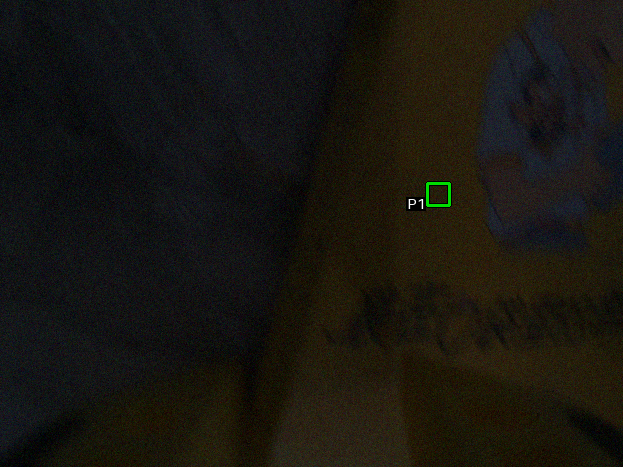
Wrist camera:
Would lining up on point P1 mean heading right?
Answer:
yes
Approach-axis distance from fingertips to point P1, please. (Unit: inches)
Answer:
Along where the gripper points, the separation between its tips and point P1 is 0.6 inches.
